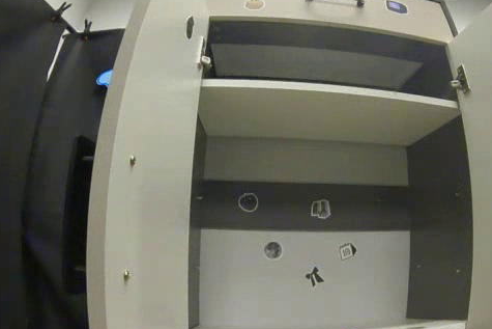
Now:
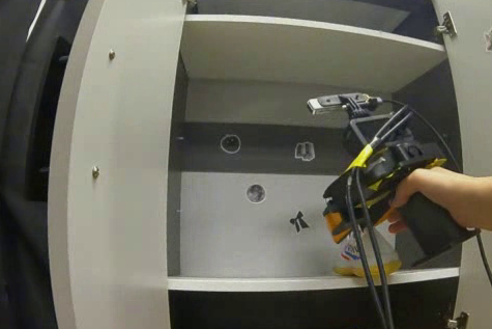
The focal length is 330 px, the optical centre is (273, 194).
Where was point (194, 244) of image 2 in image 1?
[212, 301]
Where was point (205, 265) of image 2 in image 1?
[223, 321]
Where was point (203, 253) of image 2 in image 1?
[221, 310]
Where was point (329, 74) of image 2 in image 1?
[344, 131]
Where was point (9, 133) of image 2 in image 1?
[31, 177]
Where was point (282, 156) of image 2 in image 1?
[298, 214]
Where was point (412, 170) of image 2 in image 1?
moved
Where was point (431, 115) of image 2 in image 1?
[443, 172]
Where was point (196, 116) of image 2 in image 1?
[215, 174]
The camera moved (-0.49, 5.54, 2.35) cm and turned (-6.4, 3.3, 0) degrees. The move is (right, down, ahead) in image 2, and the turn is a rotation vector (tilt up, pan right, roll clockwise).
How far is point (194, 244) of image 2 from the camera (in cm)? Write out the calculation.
In image 1: (212, 301)
Lens distortion: too large to triangulate
Depth by eye ≈ 64.5 cm
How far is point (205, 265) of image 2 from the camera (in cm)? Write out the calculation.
In image 1: (223, 321)
Lens distortion: too large to triangulate
Depth by eye ≈ 64.9 cm
